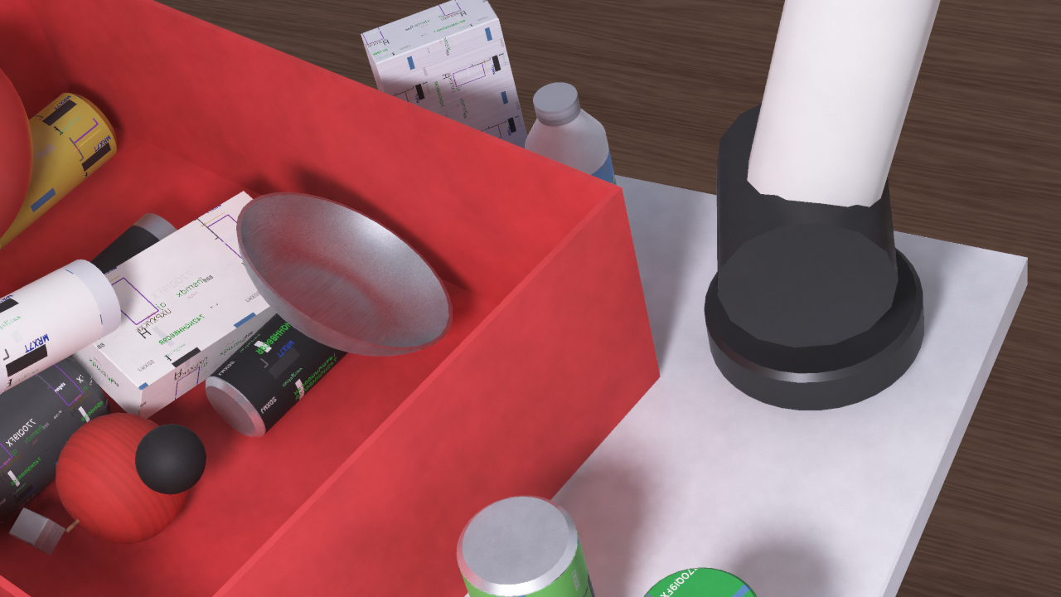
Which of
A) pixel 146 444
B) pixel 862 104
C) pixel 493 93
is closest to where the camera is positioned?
pixel 862 104

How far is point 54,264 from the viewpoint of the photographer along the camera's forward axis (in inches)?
54.94

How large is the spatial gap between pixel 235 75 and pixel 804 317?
0.45 m

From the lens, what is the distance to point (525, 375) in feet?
3.54

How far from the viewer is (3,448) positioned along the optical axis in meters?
1.18

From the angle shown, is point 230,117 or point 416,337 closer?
point 416,337

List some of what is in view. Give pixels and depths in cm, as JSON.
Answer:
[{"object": "block", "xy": [36, 531], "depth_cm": 113.4}, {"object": "ball", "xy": [170, 458], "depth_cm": 110.4}]

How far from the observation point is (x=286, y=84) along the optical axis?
1.26 m

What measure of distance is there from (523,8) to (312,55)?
356 mm

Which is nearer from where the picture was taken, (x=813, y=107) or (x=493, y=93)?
(x=813, y=107)

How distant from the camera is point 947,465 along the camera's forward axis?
3.744 ft

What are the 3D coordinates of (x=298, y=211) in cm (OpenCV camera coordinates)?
(-15.6, -5.9, 123.7)

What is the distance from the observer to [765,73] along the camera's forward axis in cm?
278.1

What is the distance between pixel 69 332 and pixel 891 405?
517 millimetres

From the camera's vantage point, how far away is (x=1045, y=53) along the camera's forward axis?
8.841 ft

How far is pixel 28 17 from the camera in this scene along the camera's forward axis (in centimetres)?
145.1

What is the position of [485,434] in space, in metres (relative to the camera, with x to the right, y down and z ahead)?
(-0.026, 0.079, 1.068)

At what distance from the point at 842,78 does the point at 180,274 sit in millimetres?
488
